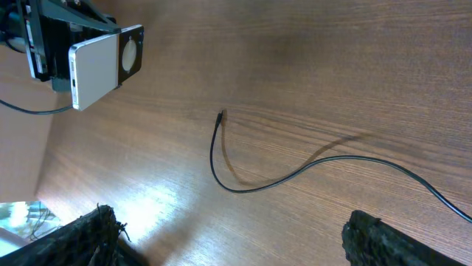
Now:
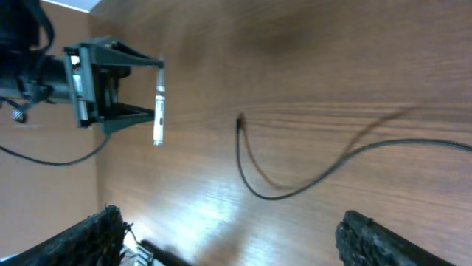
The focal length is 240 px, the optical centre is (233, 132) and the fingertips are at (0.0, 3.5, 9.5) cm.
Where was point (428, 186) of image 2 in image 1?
[366, 199]
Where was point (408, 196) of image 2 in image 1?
[349, 205]
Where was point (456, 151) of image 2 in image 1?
[392, 175]
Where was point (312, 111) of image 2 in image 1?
[288, 121]
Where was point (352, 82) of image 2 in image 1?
[327, 104]
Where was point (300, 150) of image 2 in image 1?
[270, 152]
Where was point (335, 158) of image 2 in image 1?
[299, 164]
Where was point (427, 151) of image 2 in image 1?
[371, 171]
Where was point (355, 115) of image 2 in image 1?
[324, 132]
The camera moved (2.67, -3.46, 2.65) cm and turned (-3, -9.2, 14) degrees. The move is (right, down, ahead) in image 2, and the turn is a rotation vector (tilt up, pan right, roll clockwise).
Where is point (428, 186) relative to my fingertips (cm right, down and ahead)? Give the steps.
Match in image 1: (366, 199)
Lens distortion: small
With the camera's turn undone = (366, 199) rotated by (3, 9.2, -14) degrees = (432, 150)
Parallax in y = 150 - 186 = -36 px
Pixels from centre = 150 - 132 = 18 px
Depth = (focal length · move down - pixels from centre · move ahead) / parallax = (240 · (-3.46) - 18 · 2.65) / (-36) = (-830.4 - 47.7) / (-36) = -878.1 / (-36) = 24.4 cm
Right of the camera ≈ 20.0 cm
Down from the camera ≈ 5.6 cm
From the fingertips = (right, down, depth) - fingertips = (20.0, 5.6, 24.4) - (0.0, 3.5, 9.5) = (20.0, 2.1, 14.9) cm
Would closing now pinch that exact spot? no
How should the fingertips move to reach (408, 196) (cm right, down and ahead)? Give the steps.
Match in image 1: (349, 205)
Lens distortion: small
With the camera's turn undone = (349, 205) rotated by (3, 9.2, -14) degrees = (414, 161)
Parallax in y = 161 - 196 = -35 px
Pixels from centre = 161 - 132 = 29 px
Depth = (focal length · move down - pixels from centre · move ahead) / parallax = (240 · (-3.46) - 29 · 2.65) / (-35) = (-830.4 - 76.85) / (-35) = -907.25 / (-35) = 25.9 cm
Right of the camera ≈ 19.1 cm
Down from the camera ≈ 7.1 cm
From the fingertips = (right, down, depth) - fingertips = (19.1, 7.1, 25.9) - (0.0, 3.5, 9.5) = (19.1, 3.6, 16.4) cm
Would closing now pinch that exact spot? no
